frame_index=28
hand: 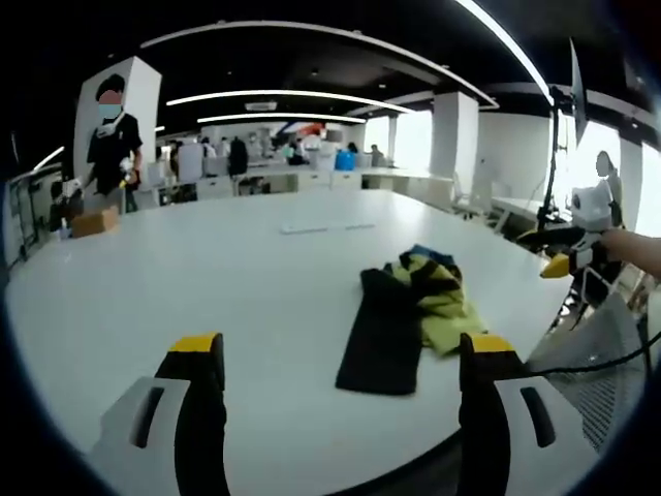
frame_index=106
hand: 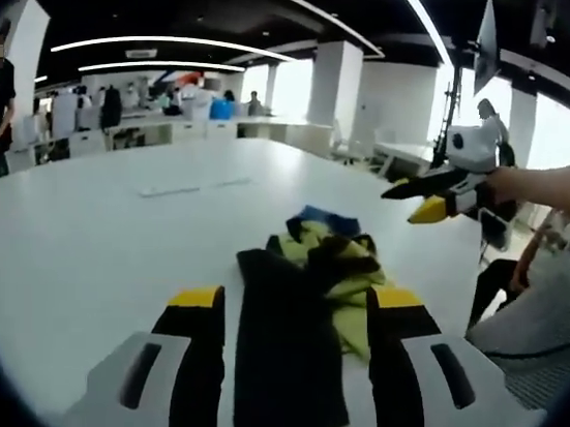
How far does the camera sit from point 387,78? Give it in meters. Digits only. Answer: 3.73
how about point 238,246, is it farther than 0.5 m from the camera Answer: no
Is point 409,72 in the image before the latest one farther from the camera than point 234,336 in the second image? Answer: yes
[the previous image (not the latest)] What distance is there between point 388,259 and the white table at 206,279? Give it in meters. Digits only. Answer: 0.40
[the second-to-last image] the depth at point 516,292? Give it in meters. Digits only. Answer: 0.35
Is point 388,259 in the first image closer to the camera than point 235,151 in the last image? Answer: yes
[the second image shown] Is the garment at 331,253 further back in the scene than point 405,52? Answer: no
